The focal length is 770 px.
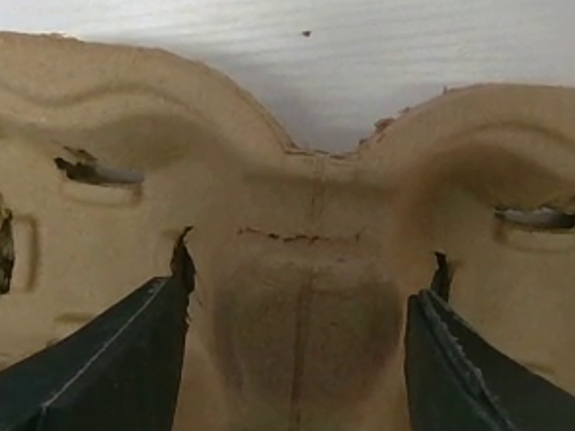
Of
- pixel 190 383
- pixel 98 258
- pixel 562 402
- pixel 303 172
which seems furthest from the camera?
pixel 98 258

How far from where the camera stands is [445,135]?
0.145 metres

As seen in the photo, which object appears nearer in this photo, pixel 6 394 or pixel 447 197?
pixel 6 394

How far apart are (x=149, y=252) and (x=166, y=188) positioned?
1.8 cm

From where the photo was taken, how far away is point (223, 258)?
5.95 inches

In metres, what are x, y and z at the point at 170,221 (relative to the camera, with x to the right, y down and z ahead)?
(-0.027, 0.001, 0.181)

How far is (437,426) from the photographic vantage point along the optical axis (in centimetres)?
10.8

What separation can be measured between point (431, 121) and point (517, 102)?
0.056 ft

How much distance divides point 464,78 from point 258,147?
0.086 metres

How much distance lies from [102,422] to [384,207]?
0.228 feet

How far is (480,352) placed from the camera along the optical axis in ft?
0.345

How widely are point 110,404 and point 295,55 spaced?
0.129 metres

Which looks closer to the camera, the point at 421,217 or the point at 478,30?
the point at 421,217

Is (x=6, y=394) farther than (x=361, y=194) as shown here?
No

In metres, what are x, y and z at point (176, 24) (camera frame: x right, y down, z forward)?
(-0.030, -0.052, 0.210)

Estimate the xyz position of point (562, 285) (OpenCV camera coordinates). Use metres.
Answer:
(0.067, 0.017, 0.184)

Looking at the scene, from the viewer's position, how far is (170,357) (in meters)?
0.142

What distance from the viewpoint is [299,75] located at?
8.26 inches

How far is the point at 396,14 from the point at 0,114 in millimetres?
106

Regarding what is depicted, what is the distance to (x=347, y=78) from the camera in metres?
0.209

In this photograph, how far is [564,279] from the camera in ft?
0.604

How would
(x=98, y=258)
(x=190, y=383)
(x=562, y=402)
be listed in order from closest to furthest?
1. (x=562, y=402)
2. (x=190, y=383)
3. (x=98, y=258)

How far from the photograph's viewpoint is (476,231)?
0.183 metres
